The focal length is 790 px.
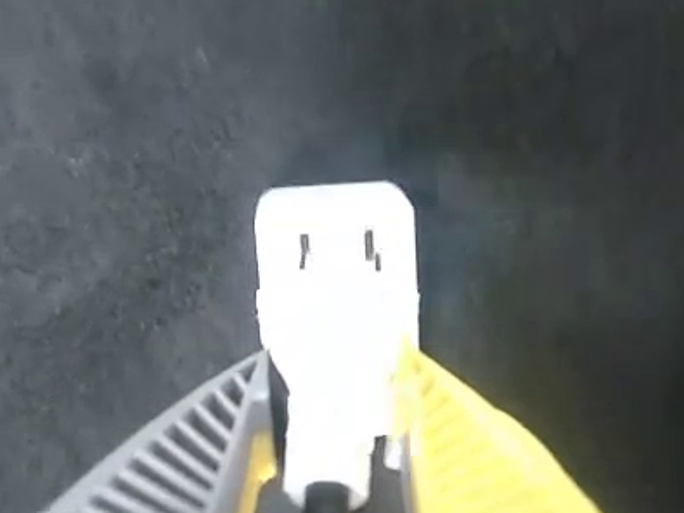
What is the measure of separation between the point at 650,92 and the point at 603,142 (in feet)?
0.041

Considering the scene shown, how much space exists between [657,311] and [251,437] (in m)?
0.097

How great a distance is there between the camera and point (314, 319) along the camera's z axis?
126 mm

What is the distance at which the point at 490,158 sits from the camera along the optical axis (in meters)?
0.157

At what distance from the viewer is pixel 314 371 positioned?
0.123 meters

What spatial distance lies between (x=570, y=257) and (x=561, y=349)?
0.020 meters

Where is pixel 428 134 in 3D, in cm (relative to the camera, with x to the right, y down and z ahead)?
(1.7, -2.4, 15.6)

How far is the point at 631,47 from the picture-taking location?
0.151m

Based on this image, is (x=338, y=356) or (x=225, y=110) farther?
(x=225, y=110)

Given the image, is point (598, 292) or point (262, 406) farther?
point (598, 292)

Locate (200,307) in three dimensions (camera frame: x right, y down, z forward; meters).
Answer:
(-0.030, 0.011, 0.167)

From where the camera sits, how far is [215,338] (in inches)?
6.65

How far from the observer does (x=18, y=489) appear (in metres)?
0.181

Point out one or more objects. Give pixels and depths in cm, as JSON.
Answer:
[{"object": "white socket", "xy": [336, 262], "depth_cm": 13.2}]

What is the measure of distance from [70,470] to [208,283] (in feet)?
0.185

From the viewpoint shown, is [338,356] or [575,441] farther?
[575,441]

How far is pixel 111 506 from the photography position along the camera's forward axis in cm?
9.1

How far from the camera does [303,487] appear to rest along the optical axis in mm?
116
